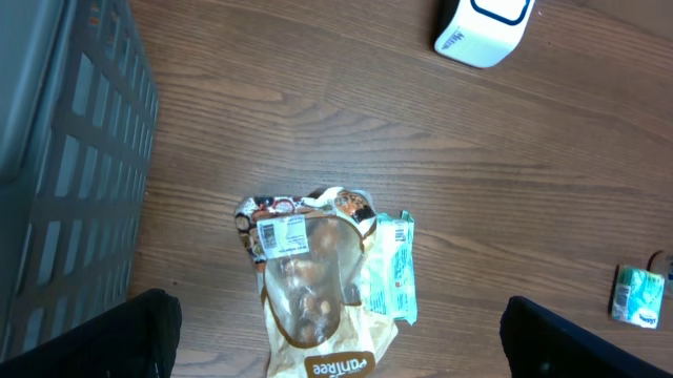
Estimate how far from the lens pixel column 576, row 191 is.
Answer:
18.8 in or so.
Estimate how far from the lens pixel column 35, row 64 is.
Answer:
4.4 in or so.
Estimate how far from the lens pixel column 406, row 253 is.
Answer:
15.1 in or so.
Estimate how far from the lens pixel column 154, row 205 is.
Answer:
13.4 in or so.
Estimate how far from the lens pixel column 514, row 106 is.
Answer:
18.2 in or so.
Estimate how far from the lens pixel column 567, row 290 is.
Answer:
18.2 in or so.
